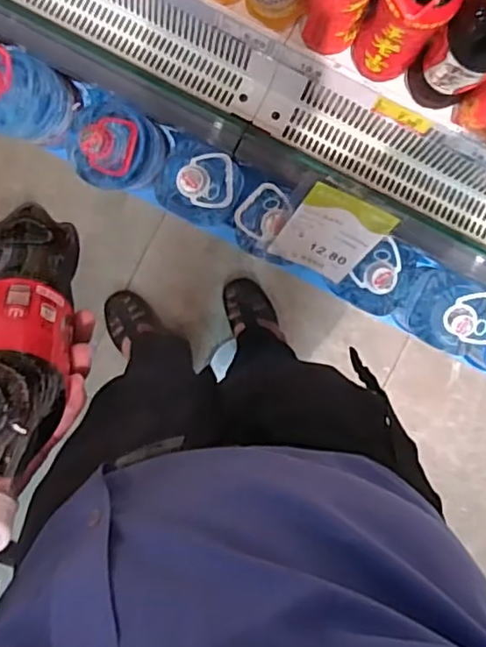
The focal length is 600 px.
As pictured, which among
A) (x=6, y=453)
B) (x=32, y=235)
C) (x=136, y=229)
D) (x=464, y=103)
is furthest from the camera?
(x=136, y=229)

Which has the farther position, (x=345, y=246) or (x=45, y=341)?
(x=345, y=246)

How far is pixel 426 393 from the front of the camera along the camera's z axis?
4.260 ft

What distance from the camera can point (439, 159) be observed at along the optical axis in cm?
96.3

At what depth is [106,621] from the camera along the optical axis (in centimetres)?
31.1

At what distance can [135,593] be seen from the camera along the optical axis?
314 mm

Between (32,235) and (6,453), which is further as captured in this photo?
(32,235)

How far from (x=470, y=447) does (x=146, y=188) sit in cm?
87.5

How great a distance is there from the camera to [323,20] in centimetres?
70.7

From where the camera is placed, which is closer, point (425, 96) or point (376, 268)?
point (425, 96)

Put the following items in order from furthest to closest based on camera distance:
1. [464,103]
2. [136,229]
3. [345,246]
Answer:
[136,229]
[345,246]
[464,103]

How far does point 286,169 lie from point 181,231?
1.320 feet

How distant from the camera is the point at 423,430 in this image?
1.306 m

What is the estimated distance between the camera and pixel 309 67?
84.7cm

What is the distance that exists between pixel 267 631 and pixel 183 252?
1.031 meters

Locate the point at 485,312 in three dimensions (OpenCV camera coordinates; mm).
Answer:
(409, -22, 1002)

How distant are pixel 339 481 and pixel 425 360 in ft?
3.168

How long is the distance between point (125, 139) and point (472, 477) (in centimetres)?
99.6

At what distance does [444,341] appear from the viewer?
118.4 centimetres

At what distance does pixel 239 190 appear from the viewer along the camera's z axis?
3.883 feet

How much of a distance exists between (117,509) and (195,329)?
3.021 feet

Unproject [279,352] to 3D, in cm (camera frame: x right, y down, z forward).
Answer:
(7.8, 5.4, 128.6)

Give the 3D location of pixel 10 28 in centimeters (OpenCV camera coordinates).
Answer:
(-41.8, -53.2, 102.4)
